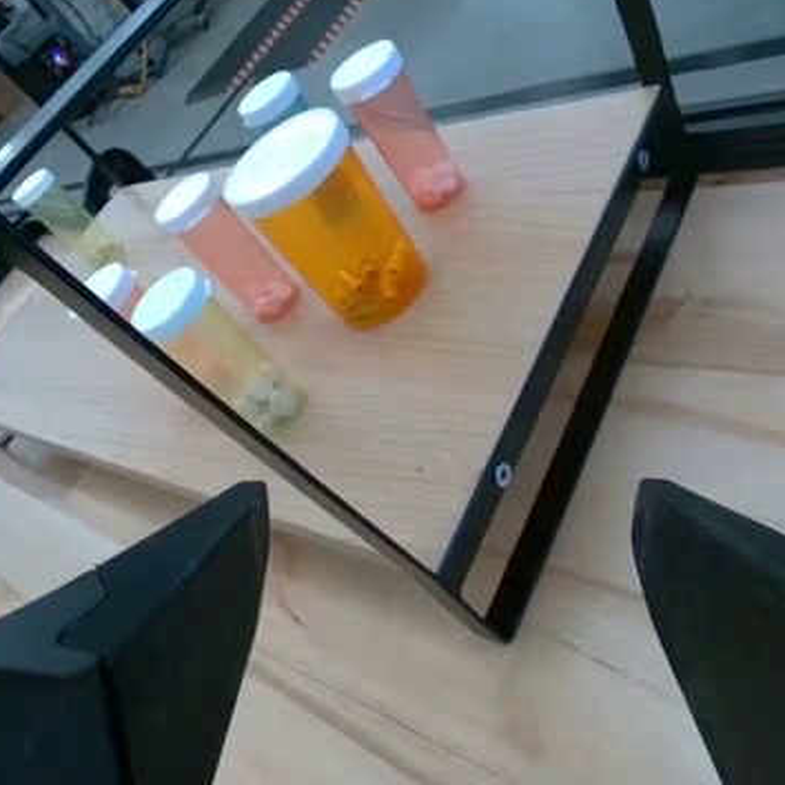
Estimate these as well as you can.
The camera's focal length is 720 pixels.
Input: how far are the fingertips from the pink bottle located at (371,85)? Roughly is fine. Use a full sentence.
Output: The gap from the gripper tips to the pink bottle located at (371,85) is around 7 in.
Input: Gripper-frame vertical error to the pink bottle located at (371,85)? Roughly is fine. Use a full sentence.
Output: The up/down offset of the pink bottle located at (371,85) from the tool axis, in the gripper's frame, is 3 in up.
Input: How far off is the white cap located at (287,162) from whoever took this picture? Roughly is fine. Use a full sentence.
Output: The white cap located at (287,162) sits 9 in from the camera.
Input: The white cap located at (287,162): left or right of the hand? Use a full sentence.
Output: To grasp the white cap located at (287,162), the jaws have to slide left.
